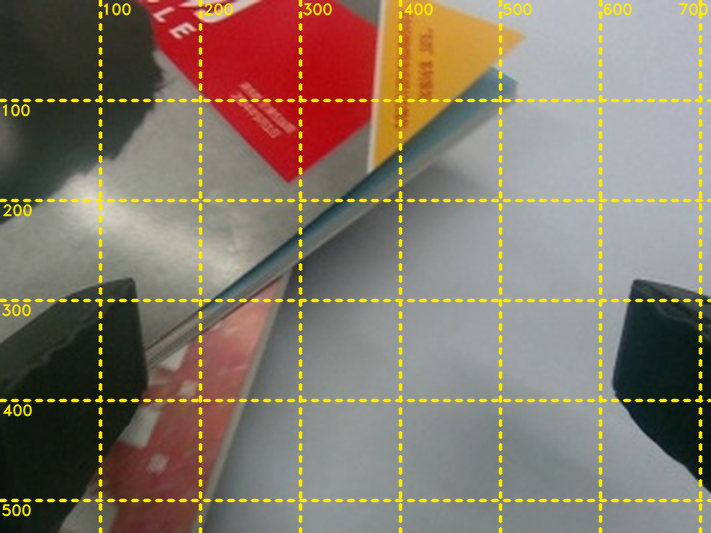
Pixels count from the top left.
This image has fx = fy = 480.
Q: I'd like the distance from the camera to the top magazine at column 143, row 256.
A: 0.109 m
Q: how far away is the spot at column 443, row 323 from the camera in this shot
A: 0.133 m
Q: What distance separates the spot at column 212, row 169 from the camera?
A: 0.119 m
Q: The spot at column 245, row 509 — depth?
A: 0.112 m
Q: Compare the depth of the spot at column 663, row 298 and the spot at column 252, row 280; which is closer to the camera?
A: the spot at column 663, row 298
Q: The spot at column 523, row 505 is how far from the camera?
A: 0.115 m
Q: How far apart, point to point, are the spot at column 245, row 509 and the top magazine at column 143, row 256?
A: 0.064 m
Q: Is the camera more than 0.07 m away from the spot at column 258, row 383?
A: yes
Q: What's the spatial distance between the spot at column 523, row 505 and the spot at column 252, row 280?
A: 0.082 m
